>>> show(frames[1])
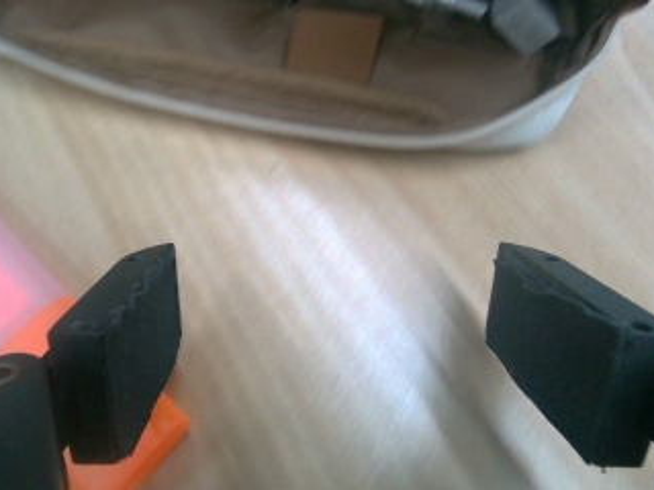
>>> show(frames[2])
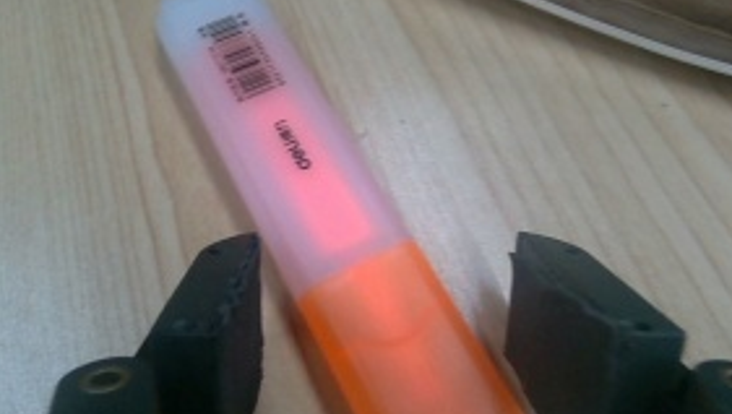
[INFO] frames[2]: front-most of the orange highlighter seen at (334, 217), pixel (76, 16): The orange highlighter seen at (334, 217).
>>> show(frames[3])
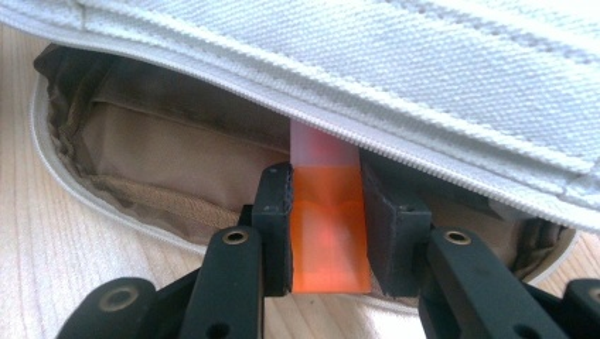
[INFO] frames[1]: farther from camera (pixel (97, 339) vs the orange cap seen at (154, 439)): The orange cap seen at (154, 439).
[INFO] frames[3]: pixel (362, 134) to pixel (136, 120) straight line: 11 centimetres.
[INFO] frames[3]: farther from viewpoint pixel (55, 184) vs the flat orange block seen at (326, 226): Pixel (55, 184).
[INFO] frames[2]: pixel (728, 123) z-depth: 14 centimetres.
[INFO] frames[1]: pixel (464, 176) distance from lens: 13 centimetres.
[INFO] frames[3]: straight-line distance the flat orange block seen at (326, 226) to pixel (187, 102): 9 centimetres.
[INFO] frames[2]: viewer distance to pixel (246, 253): 8 centimetres.
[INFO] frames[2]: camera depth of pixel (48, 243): 11 centimetres.
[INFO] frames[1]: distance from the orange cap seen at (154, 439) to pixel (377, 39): 12 centimetres.
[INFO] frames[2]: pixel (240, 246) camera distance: 9 centimetres.
